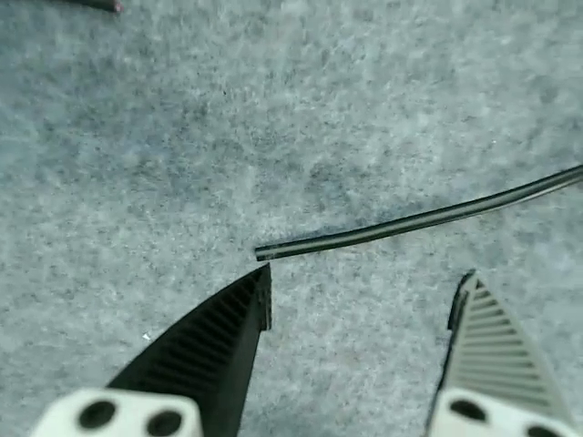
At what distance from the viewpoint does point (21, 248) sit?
15.9 cm

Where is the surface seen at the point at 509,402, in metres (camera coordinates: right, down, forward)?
(0.042, 0.035, 0.078)

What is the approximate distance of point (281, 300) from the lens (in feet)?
0.542

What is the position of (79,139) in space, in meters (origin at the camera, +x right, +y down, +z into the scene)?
(-0.072, -0.027, 0.140)

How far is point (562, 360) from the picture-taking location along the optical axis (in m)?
0.174

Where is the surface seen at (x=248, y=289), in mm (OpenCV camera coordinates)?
(-12, 20, 118)

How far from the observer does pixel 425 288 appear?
0.161 meters

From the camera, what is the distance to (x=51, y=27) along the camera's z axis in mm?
126

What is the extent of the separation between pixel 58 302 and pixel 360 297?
0.123 meters

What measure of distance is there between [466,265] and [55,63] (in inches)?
6.22

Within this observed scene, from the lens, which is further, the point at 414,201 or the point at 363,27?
the point at 414,201

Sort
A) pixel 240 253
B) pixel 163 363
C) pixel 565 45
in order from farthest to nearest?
1. pixel 240 253
2. pixel 565 45
3. pixel 163 363

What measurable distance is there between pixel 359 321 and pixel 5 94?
0.496 feet

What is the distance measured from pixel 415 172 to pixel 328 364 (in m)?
0.092

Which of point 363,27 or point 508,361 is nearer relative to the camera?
point 508,361

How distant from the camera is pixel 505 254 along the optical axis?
0.503ft

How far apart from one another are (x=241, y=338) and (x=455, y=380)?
48 mm

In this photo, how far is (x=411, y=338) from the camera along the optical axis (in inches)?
6.74

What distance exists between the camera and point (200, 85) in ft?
0.431

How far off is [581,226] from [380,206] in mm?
73

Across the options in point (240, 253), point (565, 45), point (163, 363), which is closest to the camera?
point (163, 363)

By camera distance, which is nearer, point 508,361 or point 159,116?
point 508,361

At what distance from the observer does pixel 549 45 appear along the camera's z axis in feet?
0.405
